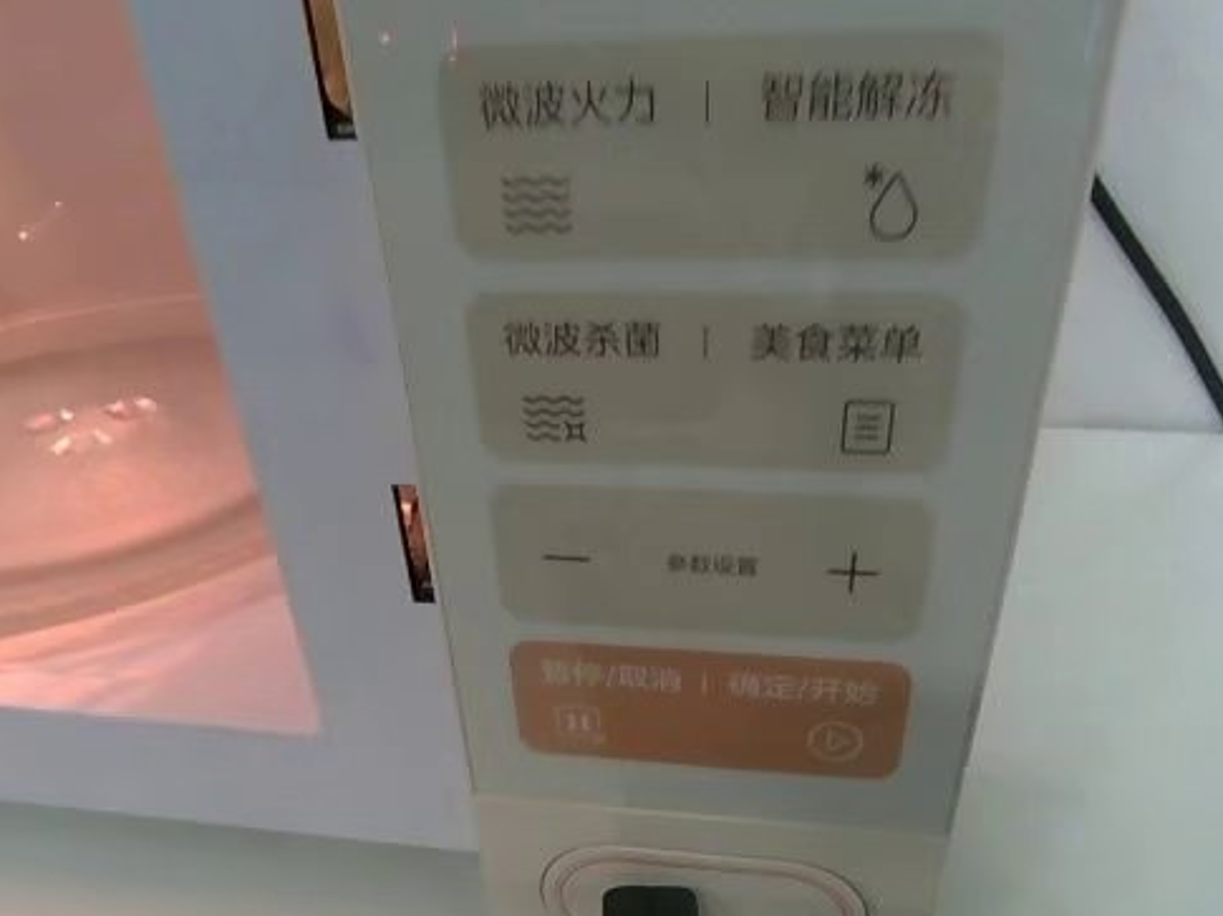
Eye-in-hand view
How long is the orange key at (714, 702) in reality?
Probably 59 millimetres.

Which is the more faraway one, the button at (752, 907) or the orange key at (714, 702)?
The button lies farther out.

If you measured straight from the orange key at (714, 702) to the button at (752, 907) with a ruler, what would you get?
I get 47 millimetres.

